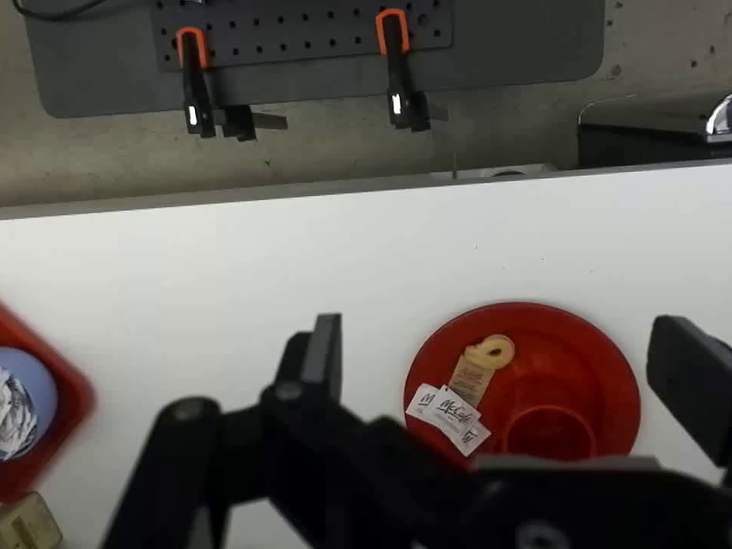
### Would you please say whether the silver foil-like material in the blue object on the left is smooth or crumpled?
The silver foil-like material is crumpled.

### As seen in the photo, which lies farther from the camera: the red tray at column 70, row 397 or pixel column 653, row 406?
red tray at column 70, row 397

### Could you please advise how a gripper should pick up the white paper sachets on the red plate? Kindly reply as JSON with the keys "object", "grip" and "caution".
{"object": "white paper sachets", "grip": "pinch gently by an edge", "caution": "avoid squeezing hard or tearing the paper"}

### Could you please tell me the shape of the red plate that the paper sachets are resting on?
Round, like a circle.

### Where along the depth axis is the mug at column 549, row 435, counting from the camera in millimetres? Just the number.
612

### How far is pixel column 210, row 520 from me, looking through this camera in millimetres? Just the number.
91

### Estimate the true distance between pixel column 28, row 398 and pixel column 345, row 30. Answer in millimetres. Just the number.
582

